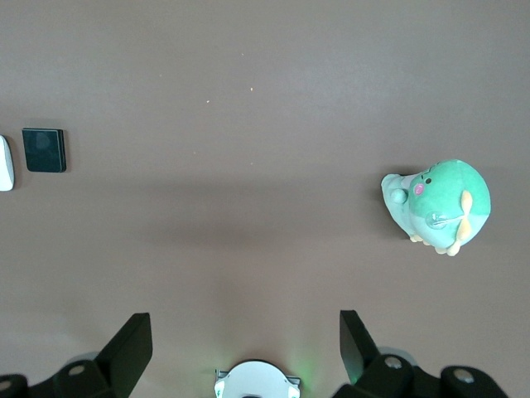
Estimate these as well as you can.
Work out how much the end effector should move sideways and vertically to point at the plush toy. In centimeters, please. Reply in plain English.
Aligning the claw with the plush toy in the end effector's frame takes 24.5 cm right and 2.3 cm up.
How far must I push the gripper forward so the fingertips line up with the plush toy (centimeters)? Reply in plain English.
Projected onto the approach axis, the distance from the fingertips to the plush toy comes to 26.2 cm.
